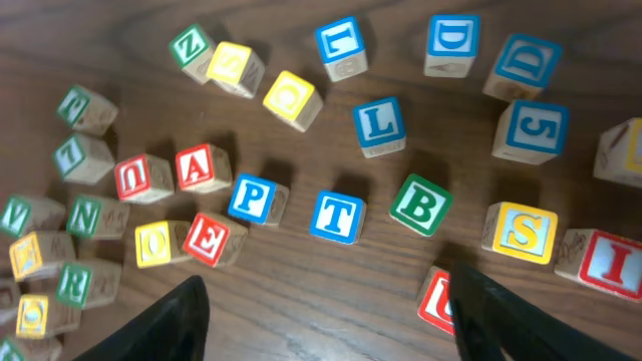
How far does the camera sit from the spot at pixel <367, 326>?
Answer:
226 mm
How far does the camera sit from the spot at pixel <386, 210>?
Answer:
235 mm
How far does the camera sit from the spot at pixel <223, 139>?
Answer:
278 mm
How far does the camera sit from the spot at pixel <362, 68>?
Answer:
251 mm
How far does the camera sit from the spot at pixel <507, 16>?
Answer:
237 mm
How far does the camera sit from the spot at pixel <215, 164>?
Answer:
245 mm
